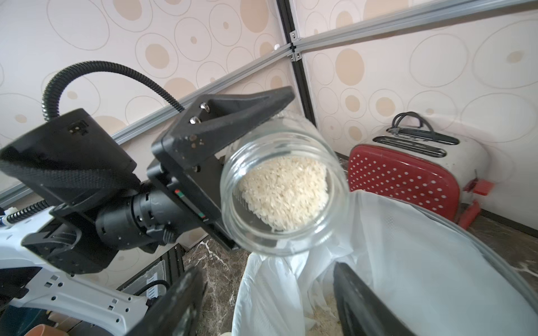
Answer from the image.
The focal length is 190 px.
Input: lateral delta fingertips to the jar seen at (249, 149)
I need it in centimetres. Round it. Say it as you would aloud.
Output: Left one centimetre.
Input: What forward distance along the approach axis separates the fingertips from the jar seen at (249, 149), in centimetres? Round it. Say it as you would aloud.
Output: Four centimetres.
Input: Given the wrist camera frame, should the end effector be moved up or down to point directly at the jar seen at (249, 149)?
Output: Up.
